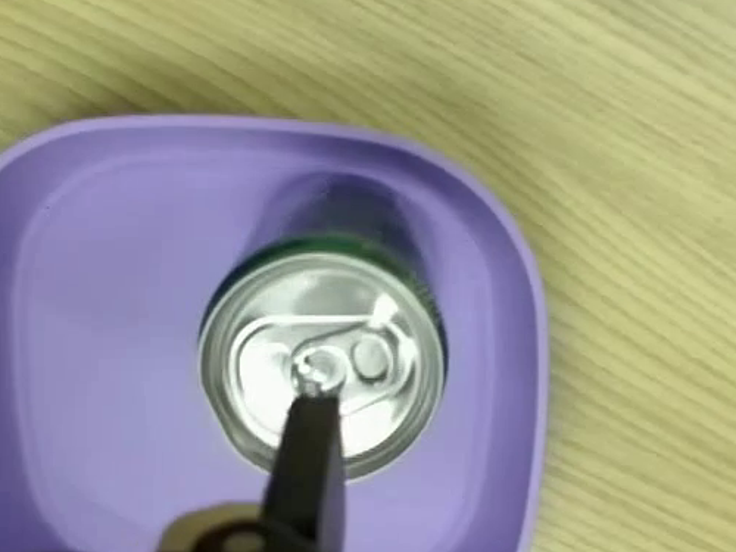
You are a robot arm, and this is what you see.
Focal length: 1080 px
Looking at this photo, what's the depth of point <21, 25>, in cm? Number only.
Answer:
32.7
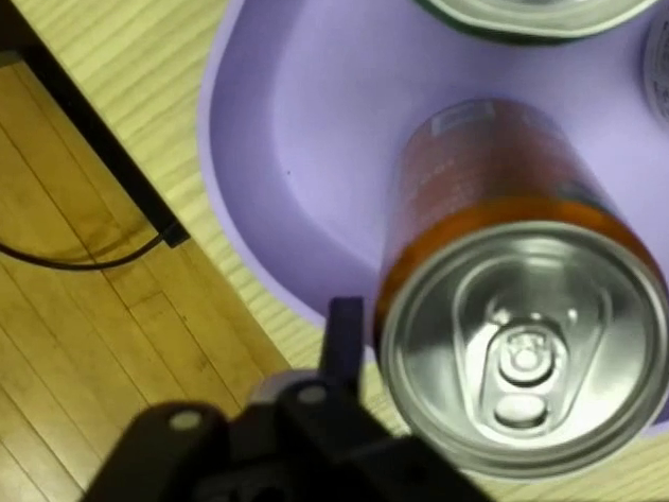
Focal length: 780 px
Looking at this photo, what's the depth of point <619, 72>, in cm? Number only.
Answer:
22.1
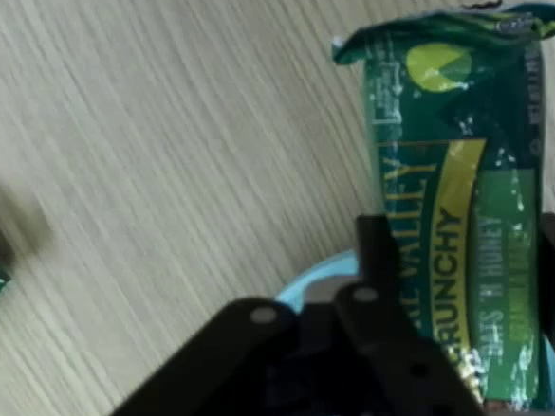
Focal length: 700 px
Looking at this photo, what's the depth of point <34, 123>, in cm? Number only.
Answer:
24.5
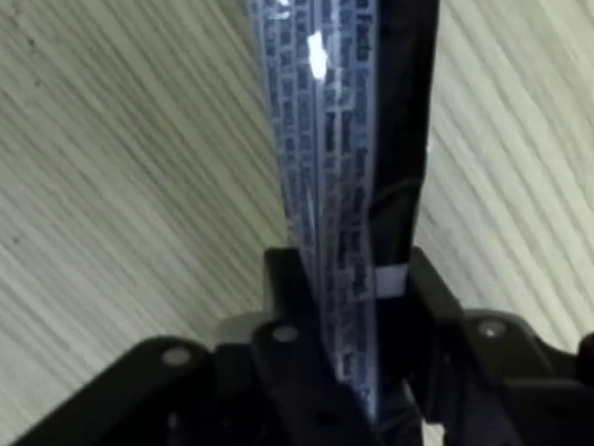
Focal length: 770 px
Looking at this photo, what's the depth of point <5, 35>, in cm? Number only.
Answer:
17.8
